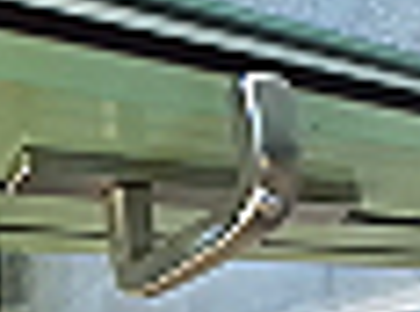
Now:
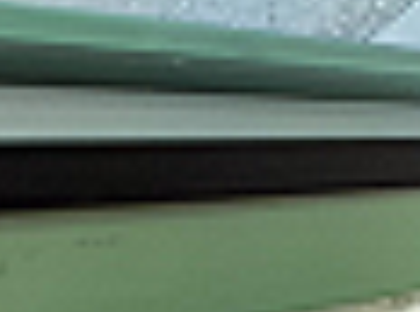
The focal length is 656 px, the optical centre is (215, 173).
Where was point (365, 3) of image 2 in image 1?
out of view
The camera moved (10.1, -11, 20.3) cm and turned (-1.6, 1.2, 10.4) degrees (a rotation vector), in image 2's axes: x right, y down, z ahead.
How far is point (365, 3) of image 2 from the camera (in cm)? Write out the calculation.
Match in image 1: out of view, so can't triangulate
Depth by eye ≈ 129.3 cm
